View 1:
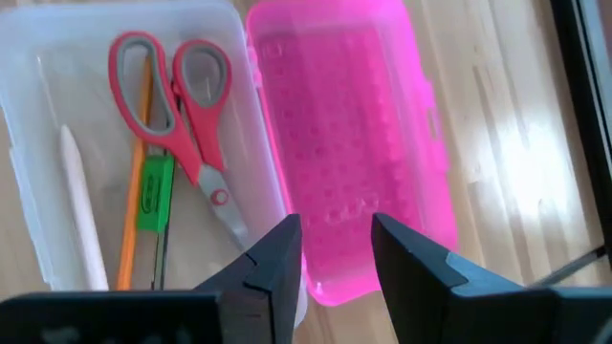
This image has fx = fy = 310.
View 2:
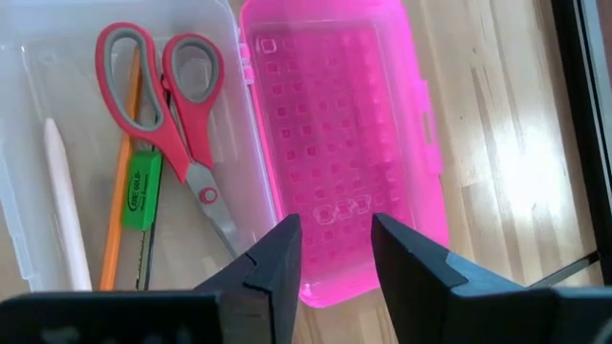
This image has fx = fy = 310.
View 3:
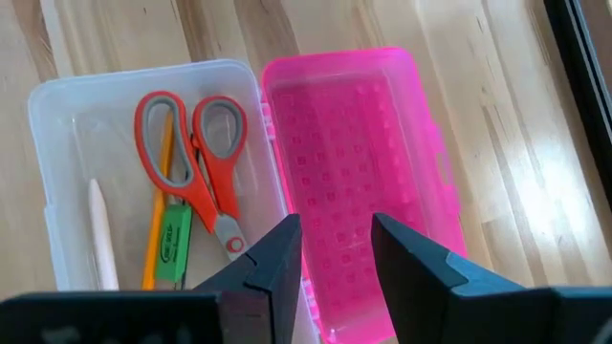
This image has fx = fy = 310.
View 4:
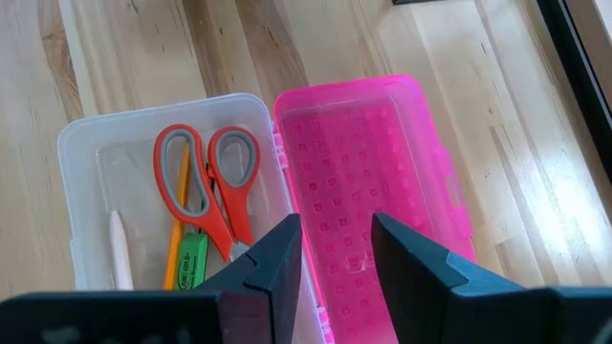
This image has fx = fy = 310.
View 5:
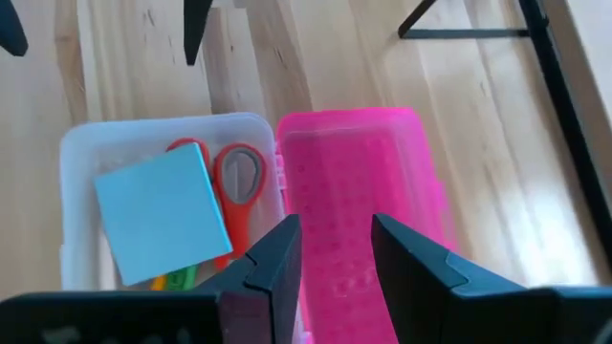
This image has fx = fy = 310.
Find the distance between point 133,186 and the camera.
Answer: Roughly 20.9 centimeters.
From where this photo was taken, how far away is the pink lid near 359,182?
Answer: The camera is 28.1 centimeters from the pink lid near 359,182.
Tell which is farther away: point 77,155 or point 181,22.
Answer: Point 181,22 is more distant.
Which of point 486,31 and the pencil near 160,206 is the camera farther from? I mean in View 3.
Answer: The more distant is point 486,31.
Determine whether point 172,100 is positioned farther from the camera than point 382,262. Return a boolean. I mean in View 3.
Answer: true
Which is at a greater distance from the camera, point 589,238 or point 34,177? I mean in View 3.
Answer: Point 589,238, it's more distant.
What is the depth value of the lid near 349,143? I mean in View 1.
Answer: It's 26.2 centimeters away.
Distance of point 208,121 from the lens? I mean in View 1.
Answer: I'd say 21.1 centimeters.
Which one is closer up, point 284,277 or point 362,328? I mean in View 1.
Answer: That would be point 284,277.
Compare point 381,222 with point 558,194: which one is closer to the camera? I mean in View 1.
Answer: Point 381,222, it seems.
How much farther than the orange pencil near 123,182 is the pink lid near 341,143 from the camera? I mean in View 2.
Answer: The pink lid near 341,143 sits 6.2 centimeters further back.
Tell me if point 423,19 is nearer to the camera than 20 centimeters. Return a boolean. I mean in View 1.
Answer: false
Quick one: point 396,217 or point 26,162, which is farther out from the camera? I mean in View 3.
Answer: That's point 396,217.
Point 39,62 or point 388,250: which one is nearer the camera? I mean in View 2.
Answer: Point 388,250 is nearer.
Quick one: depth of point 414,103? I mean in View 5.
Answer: Approximately 32.7 centimeters.
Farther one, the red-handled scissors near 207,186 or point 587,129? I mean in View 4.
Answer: I think point 587,129.
